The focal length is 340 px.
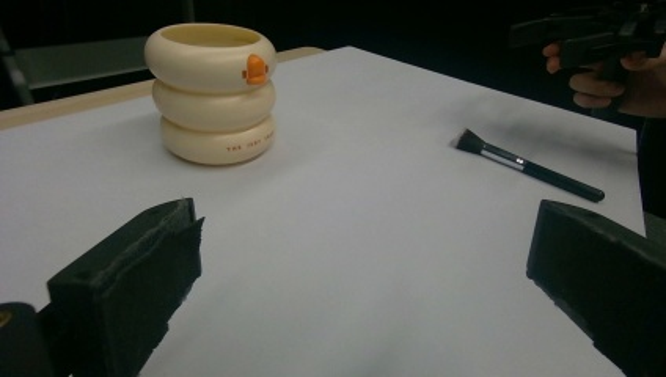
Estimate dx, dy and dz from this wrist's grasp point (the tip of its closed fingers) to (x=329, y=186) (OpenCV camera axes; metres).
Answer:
(-0.013, -0.010, 0.187)

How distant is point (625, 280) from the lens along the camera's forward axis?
0.068 metres

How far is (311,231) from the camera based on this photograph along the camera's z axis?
0.253 metres

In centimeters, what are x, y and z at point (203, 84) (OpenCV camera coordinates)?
(-9.6, -7.8, 25.2)

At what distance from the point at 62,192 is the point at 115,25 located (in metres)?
1.668

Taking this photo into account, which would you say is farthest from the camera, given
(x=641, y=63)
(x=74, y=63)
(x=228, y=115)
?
(x=74, y=63)

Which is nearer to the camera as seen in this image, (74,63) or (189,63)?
(189,63)

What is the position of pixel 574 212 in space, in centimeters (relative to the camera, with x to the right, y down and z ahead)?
(5.7, 0.6, 8.0)

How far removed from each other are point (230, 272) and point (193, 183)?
101 mm

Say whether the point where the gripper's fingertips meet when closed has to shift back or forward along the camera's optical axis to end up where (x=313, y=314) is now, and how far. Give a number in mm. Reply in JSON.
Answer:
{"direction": "forward", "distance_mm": 84}

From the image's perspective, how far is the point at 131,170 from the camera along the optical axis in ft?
0.930

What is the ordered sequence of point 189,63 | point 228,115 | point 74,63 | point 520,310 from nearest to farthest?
1. point 520,310
2. point 189,63
3. point 228,115
4. point 74,63

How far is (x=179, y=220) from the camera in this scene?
7.4cm

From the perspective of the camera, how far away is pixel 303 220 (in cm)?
26.1

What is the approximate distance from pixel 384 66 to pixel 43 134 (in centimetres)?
48.9

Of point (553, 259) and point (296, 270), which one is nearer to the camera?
point (553, 259)

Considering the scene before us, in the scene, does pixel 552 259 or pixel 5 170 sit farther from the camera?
pixel 5 170

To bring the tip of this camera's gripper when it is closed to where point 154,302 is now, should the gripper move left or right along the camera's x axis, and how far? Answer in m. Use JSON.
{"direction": "left", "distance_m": 0.044}

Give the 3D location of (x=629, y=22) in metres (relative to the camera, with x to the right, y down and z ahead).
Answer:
(0.272, -0.153, 0.312)

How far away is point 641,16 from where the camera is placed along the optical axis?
311 mm

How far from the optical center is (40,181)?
259 mm

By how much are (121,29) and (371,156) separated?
1712 mm

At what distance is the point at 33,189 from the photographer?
251 mm

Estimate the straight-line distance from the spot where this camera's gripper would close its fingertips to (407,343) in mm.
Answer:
115

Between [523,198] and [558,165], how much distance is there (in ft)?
0.335

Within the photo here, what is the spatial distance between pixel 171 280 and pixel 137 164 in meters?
0.260

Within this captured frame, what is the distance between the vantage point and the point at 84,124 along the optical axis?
33.0 centimetres
